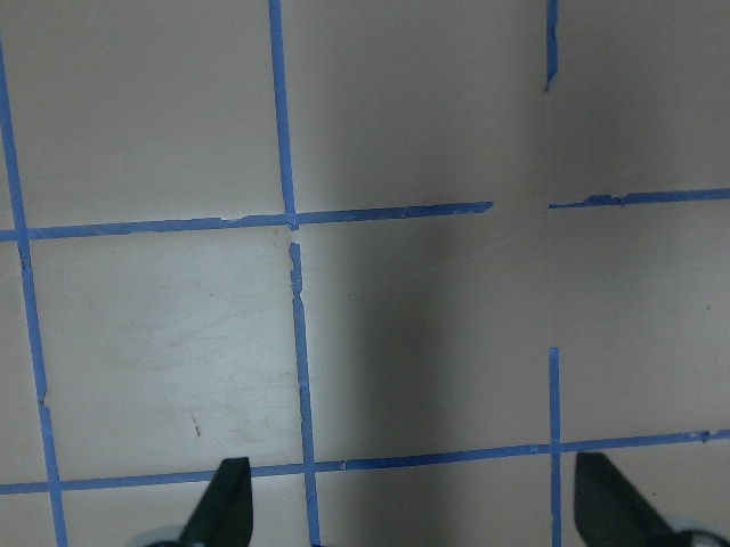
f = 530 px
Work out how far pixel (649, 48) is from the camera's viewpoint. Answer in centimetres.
Around 48 centimetres
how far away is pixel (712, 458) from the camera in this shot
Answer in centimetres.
Around 53 centimetres
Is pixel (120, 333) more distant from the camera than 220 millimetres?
Yep
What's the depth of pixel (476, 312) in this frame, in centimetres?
Around 50 centimetres
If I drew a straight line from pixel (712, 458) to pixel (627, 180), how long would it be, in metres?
Around 0.30 metres
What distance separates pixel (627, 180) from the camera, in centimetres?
Around 49 centimetres
